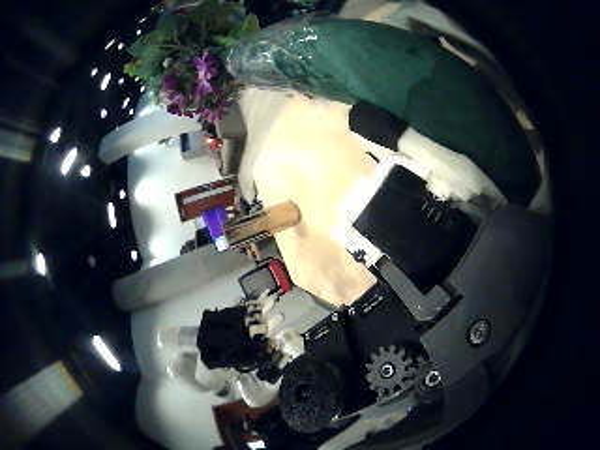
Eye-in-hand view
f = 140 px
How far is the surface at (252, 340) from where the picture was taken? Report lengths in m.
Somewhere near 0.223 metres.

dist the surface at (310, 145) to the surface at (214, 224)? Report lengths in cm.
~194.5 centimetres

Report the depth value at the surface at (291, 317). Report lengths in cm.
Estimated at 196.8 centimetres.

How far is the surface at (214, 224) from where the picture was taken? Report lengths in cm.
Roughly 189.4 centimetres from the viewpoint.

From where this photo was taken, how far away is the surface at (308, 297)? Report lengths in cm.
234.4 centimetres, roughly.

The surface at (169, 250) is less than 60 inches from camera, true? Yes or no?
no

